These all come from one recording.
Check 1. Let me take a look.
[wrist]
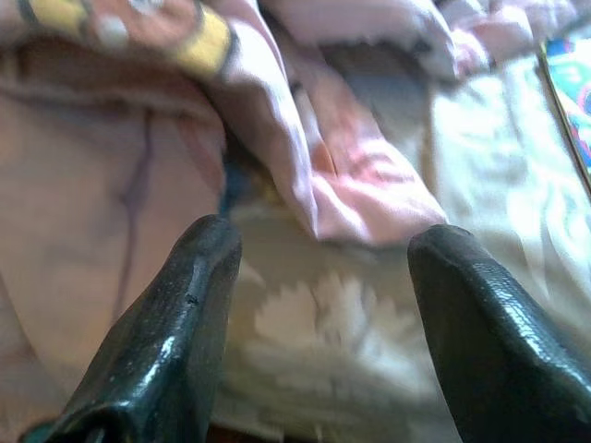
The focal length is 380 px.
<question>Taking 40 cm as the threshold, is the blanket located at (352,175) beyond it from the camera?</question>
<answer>No</answer>
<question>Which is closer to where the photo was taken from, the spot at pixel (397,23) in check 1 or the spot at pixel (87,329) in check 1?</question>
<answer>The spot at pixel (87,329) in check 1</answer>
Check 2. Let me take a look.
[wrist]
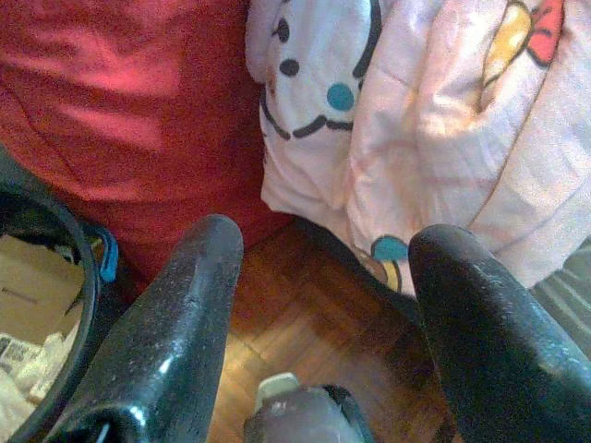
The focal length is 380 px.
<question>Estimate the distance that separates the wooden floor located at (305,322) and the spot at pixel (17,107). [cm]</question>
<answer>47.8 cm</answer>
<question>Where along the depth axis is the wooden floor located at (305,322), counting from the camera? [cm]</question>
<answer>61.9 cm</answer>
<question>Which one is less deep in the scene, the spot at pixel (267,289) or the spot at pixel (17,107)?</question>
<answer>The spot at pixel (17,107)</answer>
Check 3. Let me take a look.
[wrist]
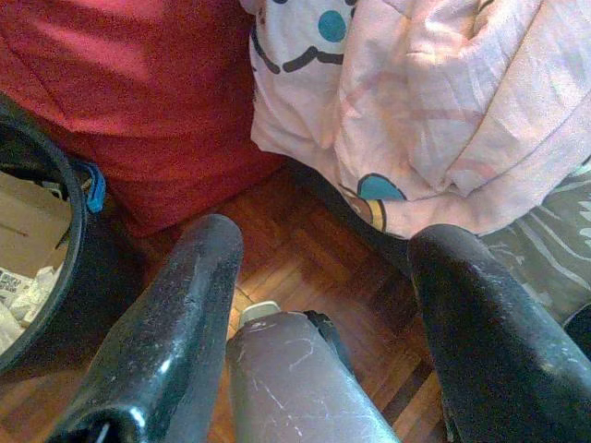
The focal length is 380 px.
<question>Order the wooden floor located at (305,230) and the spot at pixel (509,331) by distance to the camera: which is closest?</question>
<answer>The spot at pixel (509,331)</answer>
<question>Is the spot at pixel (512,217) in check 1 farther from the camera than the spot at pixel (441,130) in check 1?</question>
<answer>No</answer>
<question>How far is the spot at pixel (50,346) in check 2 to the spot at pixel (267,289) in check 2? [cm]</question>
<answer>31.6 cm</answer>
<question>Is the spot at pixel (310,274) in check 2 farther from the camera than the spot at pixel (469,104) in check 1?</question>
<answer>Yes</answer>
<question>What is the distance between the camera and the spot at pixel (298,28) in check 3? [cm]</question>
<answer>35.0 cm</answer>
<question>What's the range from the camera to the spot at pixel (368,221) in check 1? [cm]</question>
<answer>19.5 cm</answer>
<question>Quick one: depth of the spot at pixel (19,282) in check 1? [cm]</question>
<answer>17.6 cm</answer>
